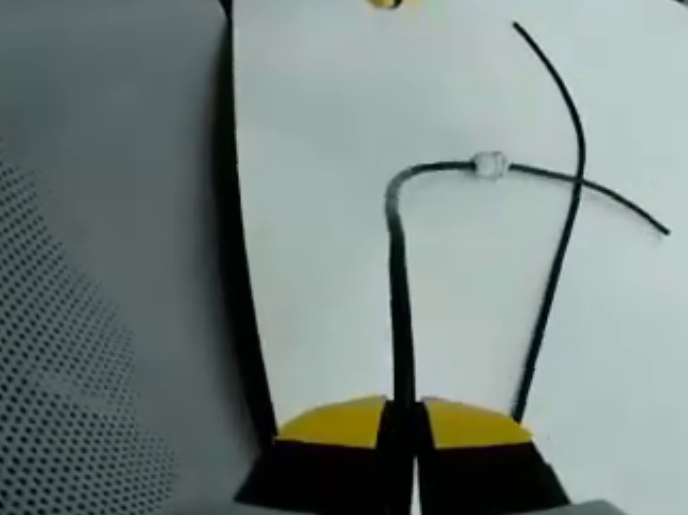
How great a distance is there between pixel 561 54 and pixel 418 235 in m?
0.343

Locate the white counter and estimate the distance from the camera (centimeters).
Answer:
(686, 390), 29.8 centimeters

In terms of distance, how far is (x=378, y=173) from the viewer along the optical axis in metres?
0.328

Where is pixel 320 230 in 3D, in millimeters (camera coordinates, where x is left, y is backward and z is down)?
(16, -300, -18)

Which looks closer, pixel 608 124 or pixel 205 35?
pixel 205 35

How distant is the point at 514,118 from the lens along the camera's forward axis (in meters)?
0.386

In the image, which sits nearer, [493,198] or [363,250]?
[363,250]

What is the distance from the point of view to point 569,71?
447 millimetres

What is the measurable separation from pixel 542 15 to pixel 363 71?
0.313 metres

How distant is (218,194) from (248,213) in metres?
0.032

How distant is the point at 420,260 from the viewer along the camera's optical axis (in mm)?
305

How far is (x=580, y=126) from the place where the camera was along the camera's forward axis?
404 millimetres

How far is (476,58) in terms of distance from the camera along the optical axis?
0.412 m

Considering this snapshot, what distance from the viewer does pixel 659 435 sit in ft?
0.907

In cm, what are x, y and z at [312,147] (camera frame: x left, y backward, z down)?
(2.5, -32.6, -8.1)

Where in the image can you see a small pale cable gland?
(480,167)

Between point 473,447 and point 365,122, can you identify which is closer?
point 473,447

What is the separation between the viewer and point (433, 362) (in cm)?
27.6

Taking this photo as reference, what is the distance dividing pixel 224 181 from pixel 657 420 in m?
0.389
